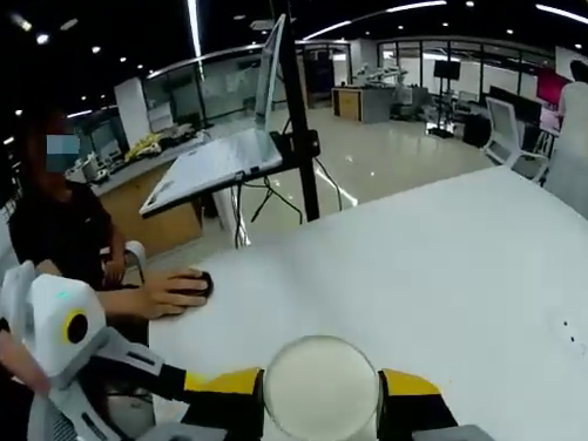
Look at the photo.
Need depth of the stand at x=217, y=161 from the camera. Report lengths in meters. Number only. 0.489
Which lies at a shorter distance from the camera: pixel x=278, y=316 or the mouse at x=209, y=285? pixel x=278, y=316
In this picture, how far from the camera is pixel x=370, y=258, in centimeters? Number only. 39.9
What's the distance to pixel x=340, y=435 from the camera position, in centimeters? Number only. 7.0
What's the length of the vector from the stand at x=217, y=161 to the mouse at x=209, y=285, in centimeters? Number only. 25.3
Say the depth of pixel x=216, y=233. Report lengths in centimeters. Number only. 187.6
